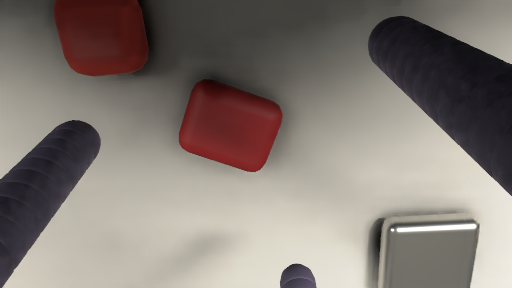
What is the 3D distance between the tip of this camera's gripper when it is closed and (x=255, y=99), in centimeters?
6.2

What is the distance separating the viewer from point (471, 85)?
0.06 metres

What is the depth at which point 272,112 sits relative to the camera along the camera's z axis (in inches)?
7.61

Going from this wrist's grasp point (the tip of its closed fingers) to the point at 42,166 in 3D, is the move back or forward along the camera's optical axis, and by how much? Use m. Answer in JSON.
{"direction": "back", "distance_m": 0.042}

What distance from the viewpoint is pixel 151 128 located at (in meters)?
0.22

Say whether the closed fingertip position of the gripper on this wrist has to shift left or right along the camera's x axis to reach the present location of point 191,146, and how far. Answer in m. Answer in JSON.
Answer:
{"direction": "left", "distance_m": 0.036}

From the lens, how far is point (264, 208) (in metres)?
0.24

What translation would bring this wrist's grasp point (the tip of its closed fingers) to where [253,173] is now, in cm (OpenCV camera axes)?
(-0.1, 1.2, 8.7)

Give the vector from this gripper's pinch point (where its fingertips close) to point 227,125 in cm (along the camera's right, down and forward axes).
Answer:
(-1.5, -1.7, 5.3)

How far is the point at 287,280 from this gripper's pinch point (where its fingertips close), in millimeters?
60

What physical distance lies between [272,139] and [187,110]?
51 mm

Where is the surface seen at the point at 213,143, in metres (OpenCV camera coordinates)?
(-0.024, 0.000, 0.197)

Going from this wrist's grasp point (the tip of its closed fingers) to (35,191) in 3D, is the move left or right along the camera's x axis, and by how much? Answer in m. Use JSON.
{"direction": "left", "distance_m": 0.058}

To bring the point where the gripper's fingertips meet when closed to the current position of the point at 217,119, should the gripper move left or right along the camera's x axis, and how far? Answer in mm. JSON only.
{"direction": "left", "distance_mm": 21}

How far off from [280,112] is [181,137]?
0.06m

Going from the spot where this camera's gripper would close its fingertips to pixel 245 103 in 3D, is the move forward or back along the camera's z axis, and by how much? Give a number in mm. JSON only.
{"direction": "forward", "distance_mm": 50}

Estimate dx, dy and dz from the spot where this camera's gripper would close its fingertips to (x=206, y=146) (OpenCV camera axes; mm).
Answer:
(-28, -6, 57)

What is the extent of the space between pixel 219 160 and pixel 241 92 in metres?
0.04

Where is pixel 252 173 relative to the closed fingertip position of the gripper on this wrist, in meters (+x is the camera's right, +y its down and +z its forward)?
(-0.002, 0.012, 0.087)

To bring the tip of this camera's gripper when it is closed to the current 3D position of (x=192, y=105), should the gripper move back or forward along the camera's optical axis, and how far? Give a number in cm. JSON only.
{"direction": "forward", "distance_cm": 5.1}
